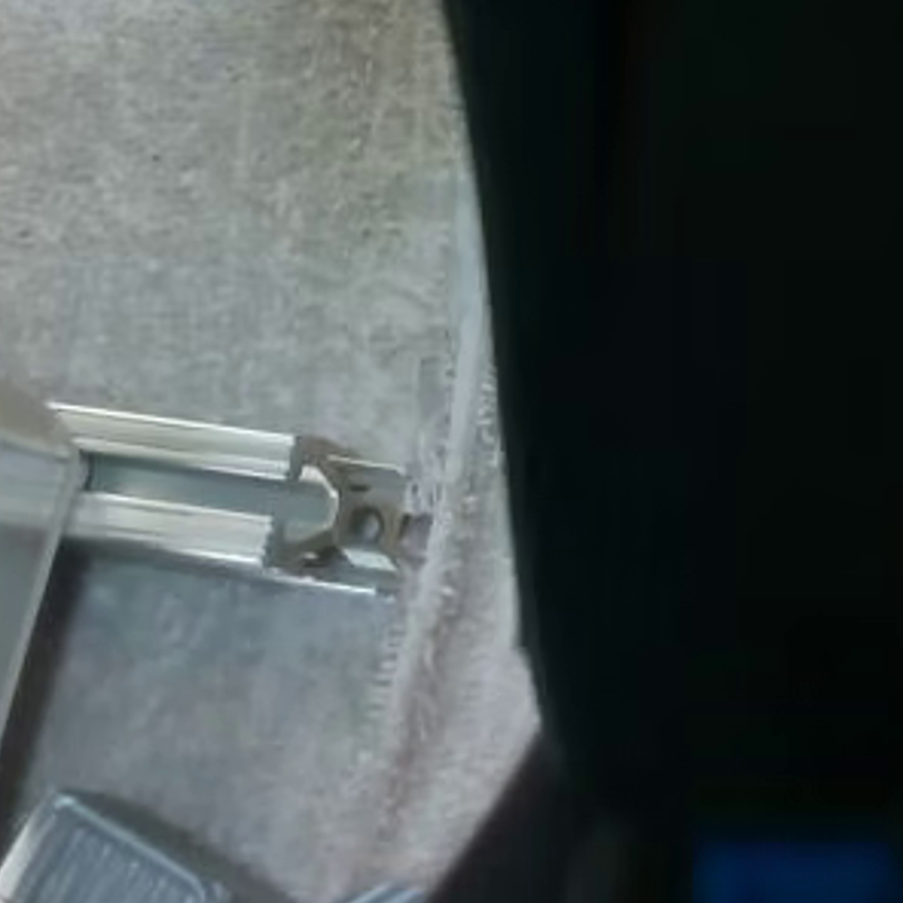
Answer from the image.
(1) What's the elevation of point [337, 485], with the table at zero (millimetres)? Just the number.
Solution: 16
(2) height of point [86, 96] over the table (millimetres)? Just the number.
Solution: 0
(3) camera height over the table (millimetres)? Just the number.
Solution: 328
